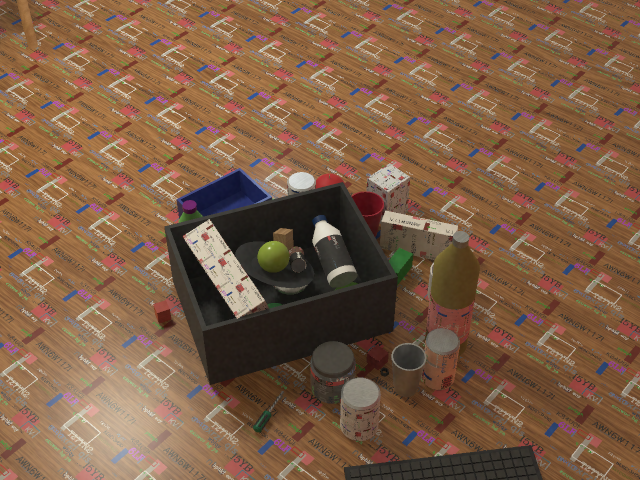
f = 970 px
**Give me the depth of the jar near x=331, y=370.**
About 185 cm.

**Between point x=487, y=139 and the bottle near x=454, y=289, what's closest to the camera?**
That's the bottle near x=454, y=289.

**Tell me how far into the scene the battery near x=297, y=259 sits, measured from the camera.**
Close to 199 cm.

